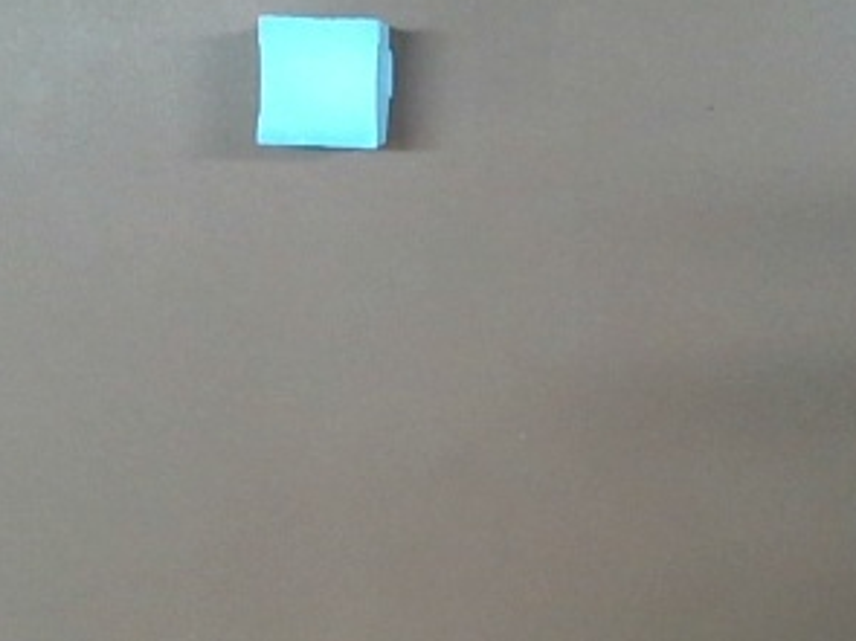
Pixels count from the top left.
The real width of the small sky-blue matte foam cube located at (326, 68) is roughly 6.3 centimeters.
The camera is separated from the small sky-blue matte foam cube located at (326, 68) by 53.9 centimeters.
